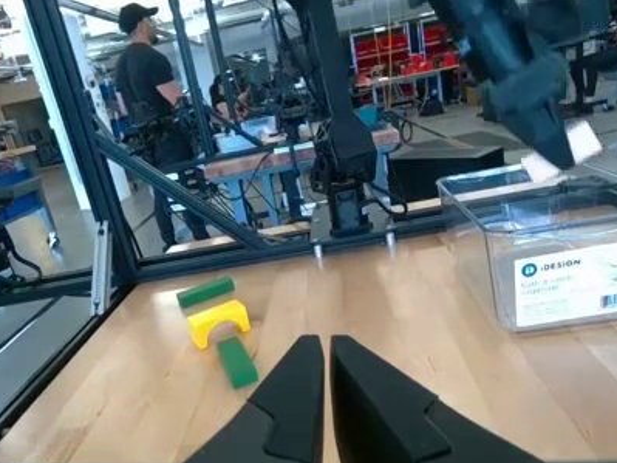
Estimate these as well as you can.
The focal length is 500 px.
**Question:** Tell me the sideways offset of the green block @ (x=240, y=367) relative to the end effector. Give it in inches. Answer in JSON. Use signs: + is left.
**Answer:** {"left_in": 2.0}

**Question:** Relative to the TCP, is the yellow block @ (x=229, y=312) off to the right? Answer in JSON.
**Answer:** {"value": false}

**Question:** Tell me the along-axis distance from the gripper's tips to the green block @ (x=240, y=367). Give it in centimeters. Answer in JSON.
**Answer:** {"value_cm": 30.5}

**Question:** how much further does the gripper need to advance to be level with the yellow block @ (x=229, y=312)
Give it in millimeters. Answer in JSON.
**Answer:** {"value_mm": 397}

